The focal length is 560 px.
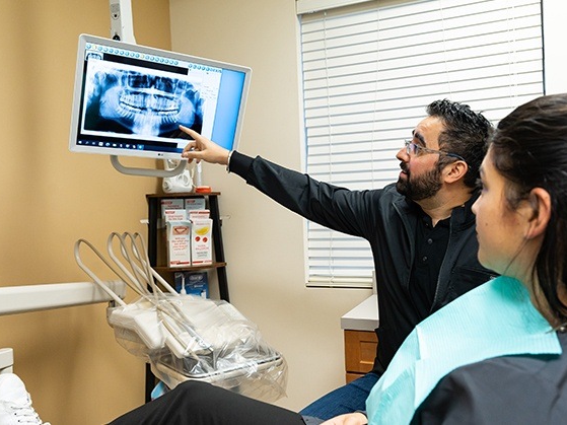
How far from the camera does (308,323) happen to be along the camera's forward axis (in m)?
2.65

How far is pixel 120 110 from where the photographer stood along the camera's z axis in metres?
1.79

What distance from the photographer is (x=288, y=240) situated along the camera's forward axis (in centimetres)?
270

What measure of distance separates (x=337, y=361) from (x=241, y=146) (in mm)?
1131

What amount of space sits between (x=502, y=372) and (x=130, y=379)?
2.21 m

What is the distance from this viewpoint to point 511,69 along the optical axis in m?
2.29

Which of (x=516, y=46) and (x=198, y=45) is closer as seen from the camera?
(x=516, y=46)

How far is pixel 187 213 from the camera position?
2672 mm

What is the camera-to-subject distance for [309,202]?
2.08m

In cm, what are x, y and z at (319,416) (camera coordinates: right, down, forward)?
(11, 61, 167)

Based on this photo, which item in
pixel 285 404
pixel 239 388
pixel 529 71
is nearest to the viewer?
pixel 239 388

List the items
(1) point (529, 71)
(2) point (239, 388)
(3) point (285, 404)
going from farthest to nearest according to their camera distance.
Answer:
(3) point (285, 404), (1) point (529, 71), (2) point (239, 388)

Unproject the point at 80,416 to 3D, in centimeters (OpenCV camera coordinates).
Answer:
(-83, 83, 231)

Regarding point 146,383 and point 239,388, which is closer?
point 239,388

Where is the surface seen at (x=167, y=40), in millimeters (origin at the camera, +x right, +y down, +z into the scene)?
(-603, -899, 2948)

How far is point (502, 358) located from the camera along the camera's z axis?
2.40 feet

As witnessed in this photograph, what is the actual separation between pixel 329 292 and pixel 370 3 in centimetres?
133

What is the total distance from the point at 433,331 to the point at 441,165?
99 cm

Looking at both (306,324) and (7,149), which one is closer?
(7,149)

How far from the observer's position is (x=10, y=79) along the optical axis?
6.72 feet

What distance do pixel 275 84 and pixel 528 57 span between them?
1127 mm

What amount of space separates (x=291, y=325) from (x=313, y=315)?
128mm

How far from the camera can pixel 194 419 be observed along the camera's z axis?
134 centimetres
